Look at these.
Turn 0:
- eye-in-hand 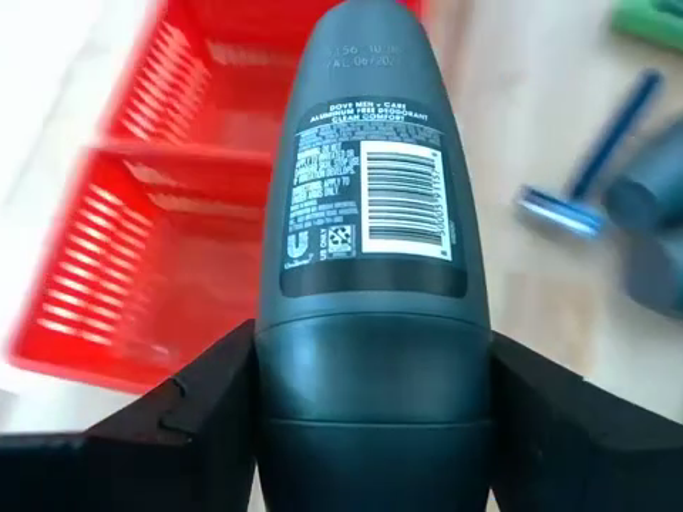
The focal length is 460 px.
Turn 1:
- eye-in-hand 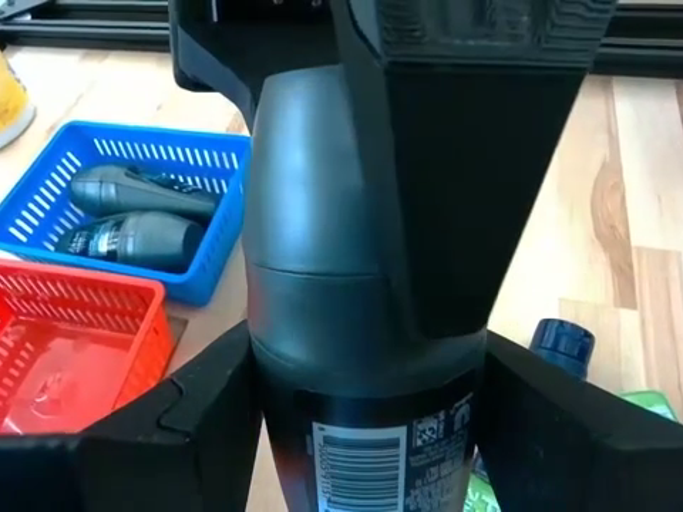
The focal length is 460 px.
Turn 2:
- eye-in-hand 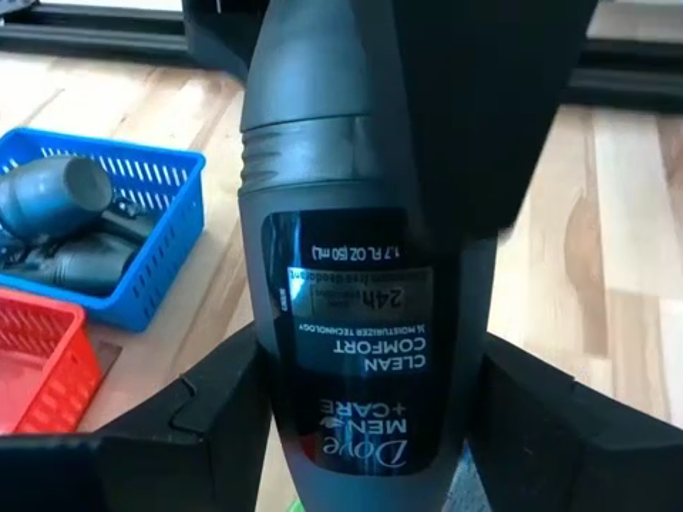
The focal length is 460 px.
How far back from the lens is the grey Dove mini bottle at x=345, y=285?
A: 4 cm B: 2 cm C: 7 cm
C
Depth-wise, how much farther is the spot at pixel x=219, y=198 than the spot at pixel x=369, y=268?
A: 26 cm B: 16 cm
A
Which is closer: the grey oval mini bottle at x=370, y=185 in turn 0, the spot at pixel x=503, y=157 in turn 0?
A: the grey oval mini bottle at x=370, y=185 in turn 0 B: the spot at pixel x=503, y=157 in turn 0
A
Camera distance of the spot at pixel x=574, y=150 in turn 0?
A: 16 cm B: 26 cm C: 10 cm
B
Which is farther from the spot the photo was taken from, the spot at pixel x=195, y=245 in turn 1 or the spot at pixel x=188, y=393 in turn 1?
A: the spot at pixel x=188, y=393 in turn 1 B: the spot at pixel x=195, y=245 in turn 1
B
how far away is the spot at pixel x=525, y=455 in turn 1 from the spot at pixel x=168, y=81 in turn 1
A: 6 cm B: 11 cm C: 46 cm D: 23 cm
C
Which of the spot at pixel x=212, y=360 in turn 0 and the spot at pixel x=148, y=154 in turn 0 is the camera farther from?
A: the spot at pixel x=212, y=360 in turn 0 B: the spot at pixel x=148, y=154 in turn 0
B
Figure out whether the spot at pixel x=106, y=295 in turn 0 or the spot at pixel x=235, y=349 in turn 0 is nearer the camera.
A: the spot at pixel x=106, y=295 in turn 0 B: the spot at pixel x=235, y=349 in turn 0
B
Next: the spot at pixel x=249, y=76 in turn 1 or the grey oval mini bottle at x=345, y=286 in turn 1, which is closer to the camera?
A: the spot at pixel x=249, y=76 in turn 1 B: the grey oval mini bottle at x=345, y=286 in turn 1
B
